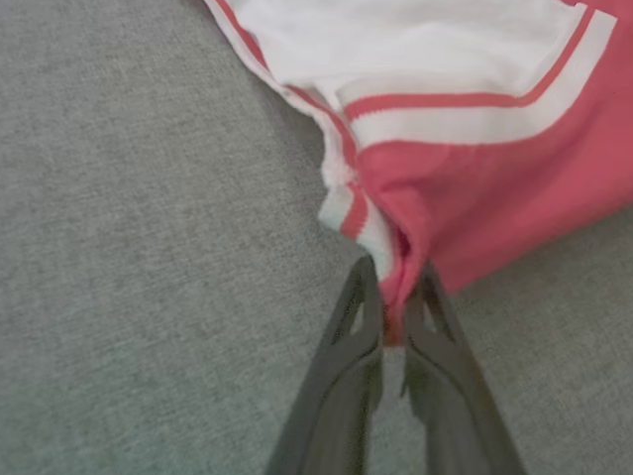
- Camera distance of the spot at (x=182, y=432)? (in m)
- 0.113 metres
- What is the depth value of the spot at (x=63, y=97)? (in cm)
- 15.7 centimetres
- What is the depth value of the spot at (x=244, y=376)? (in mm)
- 120 millimetres
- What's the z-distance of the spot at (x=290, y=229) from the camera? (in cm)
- 14.0 centimetres
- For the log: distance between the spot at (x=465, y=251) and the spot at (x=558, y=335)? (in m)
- 0.044 metres
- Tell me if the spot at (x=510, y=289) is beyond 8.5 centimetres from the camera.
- Yes
